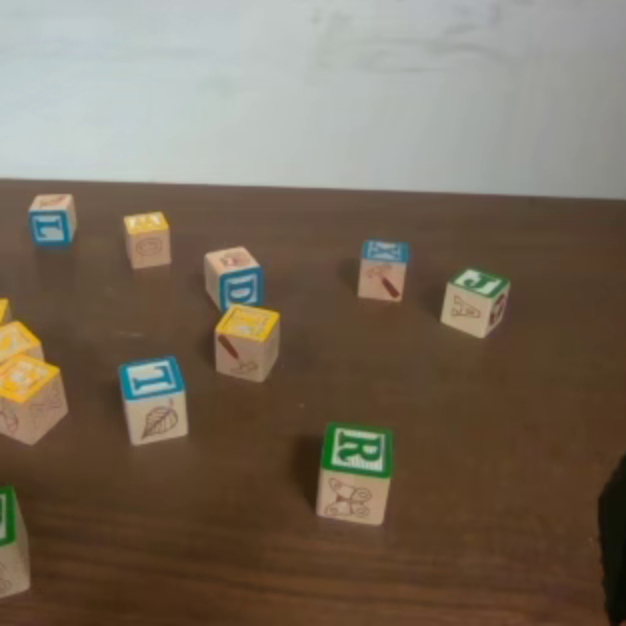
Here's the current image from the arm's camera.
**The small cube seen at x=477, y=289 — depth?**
about 16 inches

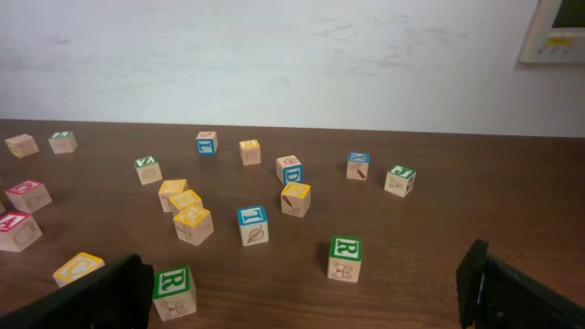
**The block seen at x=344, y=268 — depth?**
about 11 inches

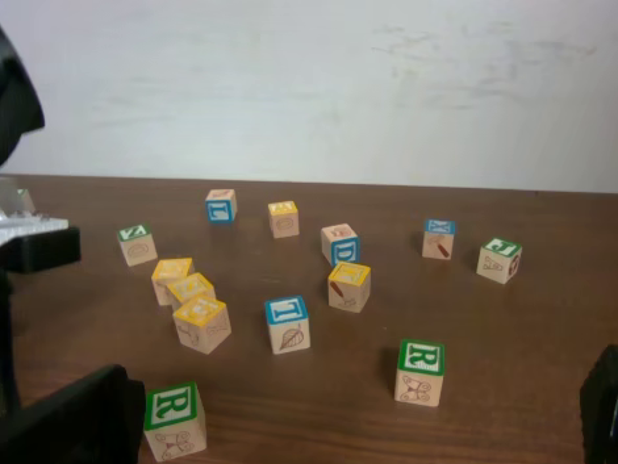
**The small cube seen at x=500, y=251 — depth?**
about 16 inches

